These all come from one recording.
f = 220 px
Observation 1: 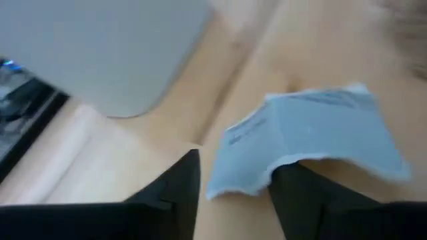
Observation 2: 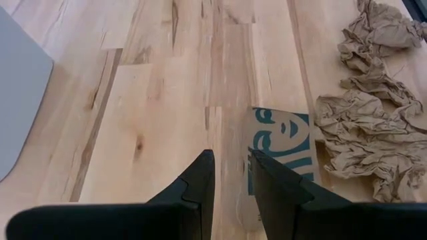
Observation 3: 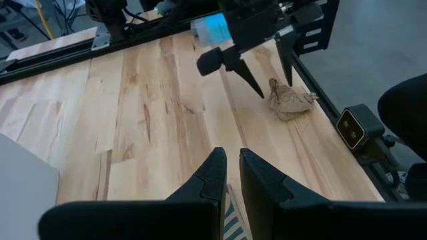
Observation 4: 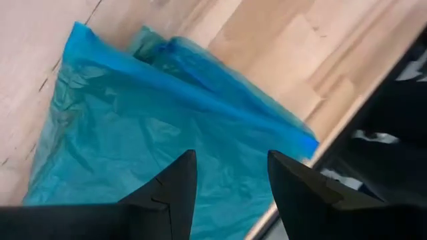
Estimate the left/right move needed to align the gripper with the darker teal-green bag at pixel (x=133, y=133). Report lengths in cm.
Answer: left 7.9 centimetres
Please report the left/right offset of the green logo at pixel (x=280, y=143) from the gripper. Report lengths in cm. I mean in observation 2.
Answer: right 4.5 centimetres
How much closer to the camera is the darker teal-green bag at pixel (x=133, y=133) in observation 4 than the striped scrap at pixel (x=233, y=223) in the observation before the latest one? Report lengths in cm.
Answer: 7.2 centimetres
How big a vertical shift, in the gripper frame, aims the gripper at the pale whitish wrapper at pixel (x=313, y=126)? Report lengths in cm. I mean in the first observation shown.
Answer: up 2.1 centimetres
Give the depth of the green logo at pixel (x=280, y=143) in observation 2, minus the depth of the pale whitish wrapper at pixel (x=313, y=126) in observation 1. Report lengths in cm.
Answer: 8.9 centimetres
